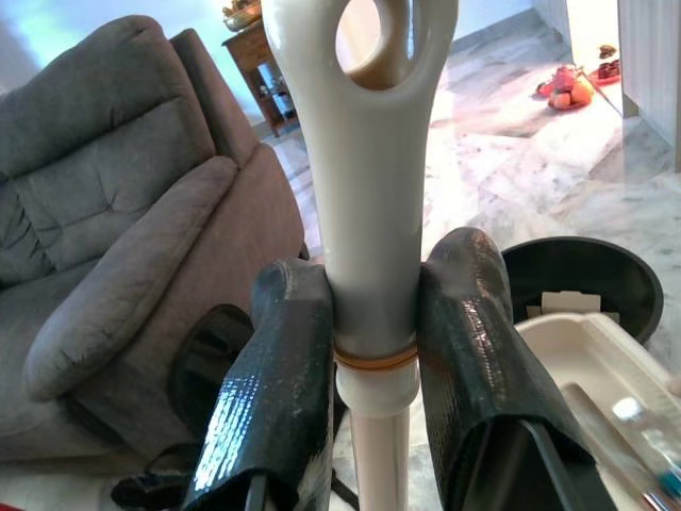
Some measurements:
**Question:** Given pixel (448, 298) and pixel (386, 477), return the one farther from the camera.
**Answer:** pixel (386, 477)

**Question:** How much distance separates the camera from pixel (594, 150)? Answer in inches. Digits only.
**Answer:** 54.7

**Question:** How far away from the viewer does pixel (526, 201) sit? Answer in inches. Digits only.
**Answer:** 52.7

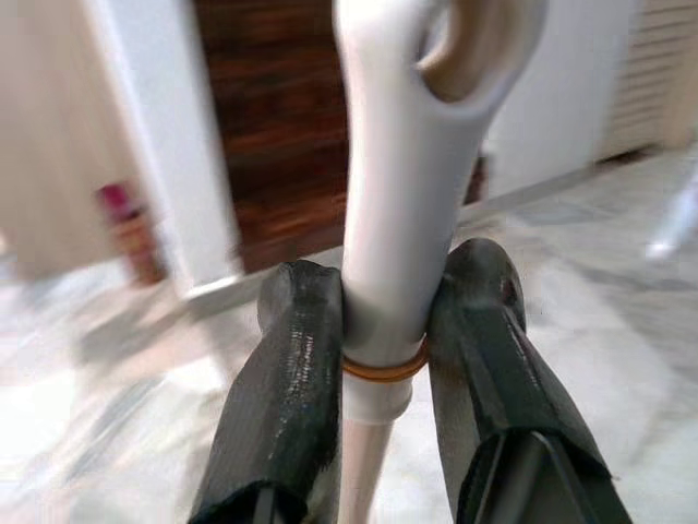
**Question:** Given pixel (188, 473) and pixel (360, 297), return the one farther from the camera.
**Answer:** pixel (188, 473)

**Question:** How much distance separates the camera from pixel (175, 397)? Answer in inches. Digits only.
**Answer:** 40.3

**Question:** How far away from the viewer does pixel (428, 323) sit? Answer in inches. Digits only.
**Answer:** 3.7

